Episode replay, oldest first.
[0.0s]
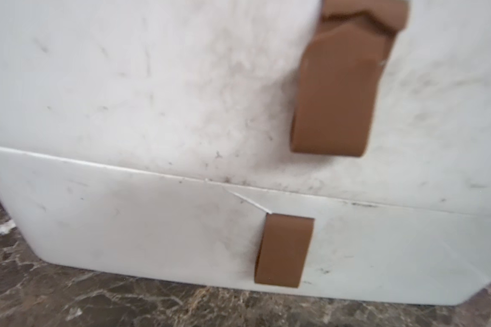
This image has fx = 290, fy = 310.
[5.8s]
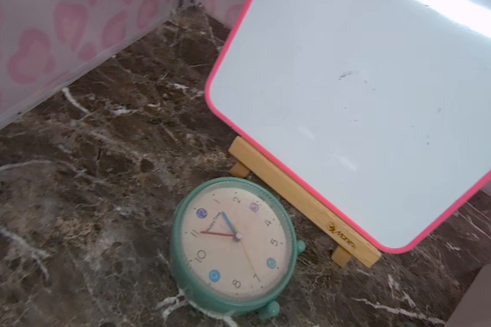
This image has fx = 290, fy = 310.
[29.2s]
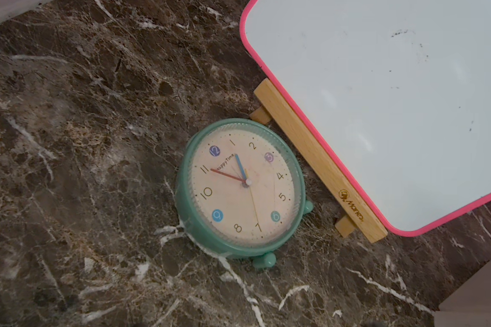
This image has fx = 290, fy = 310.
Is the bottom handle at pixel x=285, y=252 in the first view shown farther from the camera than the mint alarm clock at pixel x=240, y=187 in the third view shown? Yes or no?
No.

